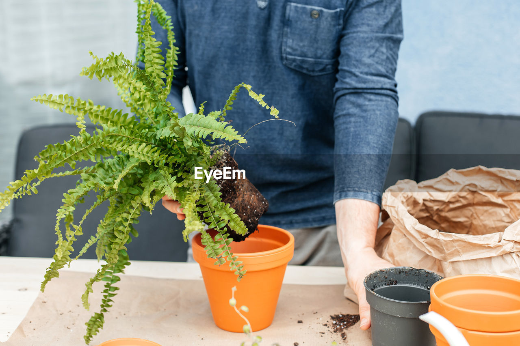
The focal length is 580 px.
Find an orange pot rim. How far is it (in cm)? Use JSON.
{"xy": [256, 253], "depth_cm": 83.5}
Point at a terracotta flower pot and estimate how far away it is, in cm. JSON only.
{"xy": [254, 282], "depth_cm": 86.0}
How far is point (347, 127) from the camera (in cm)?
107.6
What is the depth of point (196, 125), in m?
0.758
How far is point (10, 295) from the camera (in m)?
0.972
